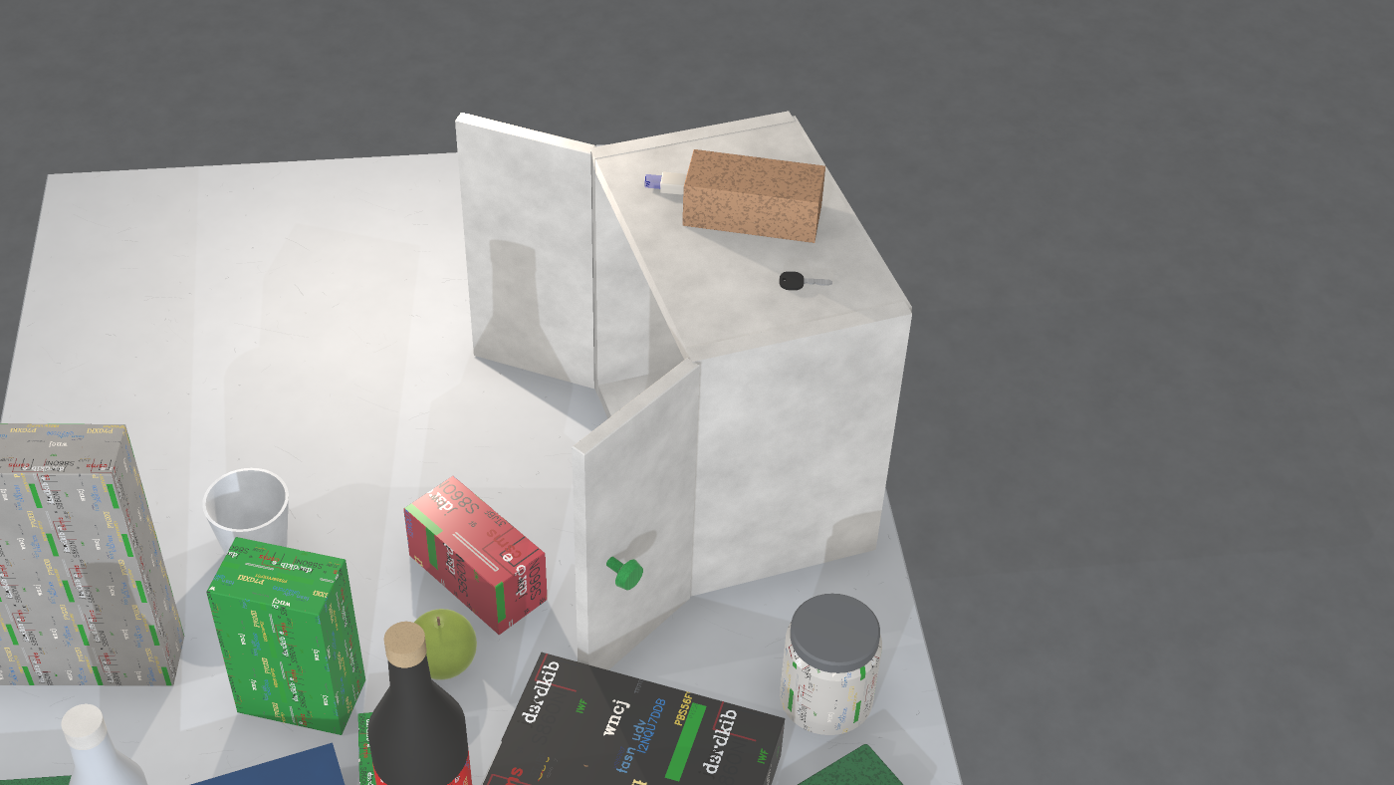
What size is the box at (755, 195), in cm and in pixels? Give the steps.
Real size ≈ 12.2 cm
Opposite edges: (684, 187), (821, 204)
Size in pixels = √((821 - 684)² + (204 - 187)²) = 138 px
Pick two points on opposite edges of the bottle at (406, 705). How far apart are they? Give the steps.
Real size ≈ 6.2 cm
Opposite edges: (374, 709), (455, 701)
Size in pixels = √((455 - 374)² + (709 - 701)²) = 81 px
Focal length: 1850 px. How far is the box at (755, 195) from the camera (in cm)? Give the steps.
Depth = focal length × real size / size in pixels = 1850 × 12.2 / 138 = 163.6 cm
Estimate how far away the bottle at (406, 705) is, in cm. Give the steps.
Depth = focal length × real size / size in pixels = 1850 × 6.2 / 81 = 141.6 cm
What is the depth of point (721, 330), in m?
1.575
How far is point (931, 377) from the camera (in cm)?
320.5
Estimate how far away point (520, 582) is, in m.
1.713
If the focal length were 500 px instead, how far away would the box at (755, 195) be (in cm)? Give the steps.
Depth = focal length × real size / size in pixels = 500 × 12.2 / 138 = 44.2 cm
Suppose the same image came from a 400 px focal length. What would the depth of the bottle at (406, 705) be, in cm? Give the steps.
Depth = focal length × real size / size in pixels = 400 × 6.2 / 81 = 30.6 cm
